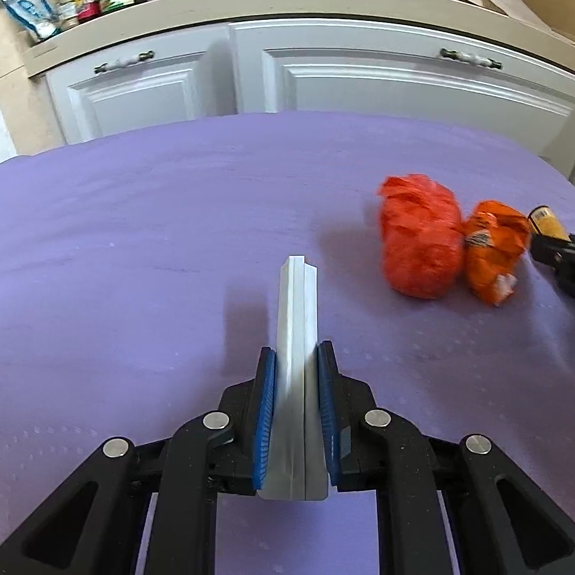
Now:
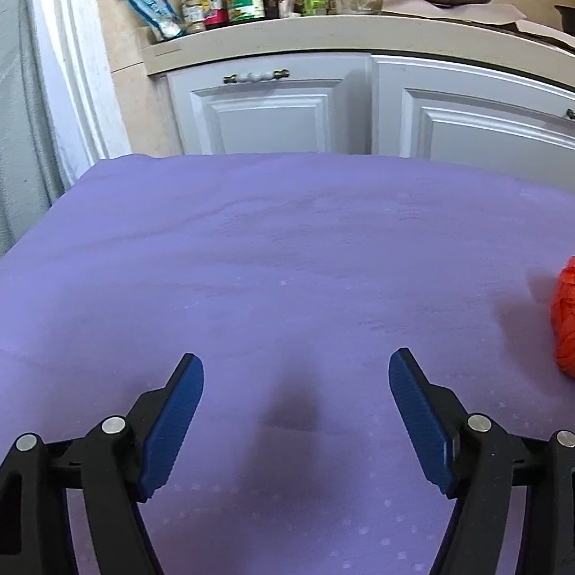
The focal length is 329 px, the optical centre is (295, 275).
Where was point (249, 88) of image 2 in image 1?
[120, 74]
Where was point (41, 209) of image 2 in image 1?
out of view
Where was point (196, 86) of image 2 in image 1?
[72, 81]
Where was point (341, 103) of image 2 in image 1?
[206, 74]
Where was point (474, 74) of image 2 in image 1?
[334, 26]
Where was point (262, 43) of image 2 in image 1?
[127, 29]
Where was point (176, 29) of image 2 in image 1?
[51, 28]
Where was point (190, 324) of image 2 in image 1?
[40, 295]
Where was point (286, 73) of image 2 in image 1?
[151, 54]
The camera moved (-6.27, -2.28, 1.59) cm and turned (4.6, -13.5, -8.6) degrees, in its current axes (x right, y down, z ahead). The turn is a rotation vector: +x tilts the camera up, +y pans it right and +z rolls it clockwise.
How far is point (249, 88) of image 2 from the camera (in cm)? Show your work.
In image 1: (120, 74)
Lens distortion: too large to triangulate
Estimated depth ~ 50.8 cm
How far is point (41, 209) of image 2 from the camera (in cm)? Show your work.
In image 1: out of view, so can't triangulate
Estimated depth ~ 35.5 cm
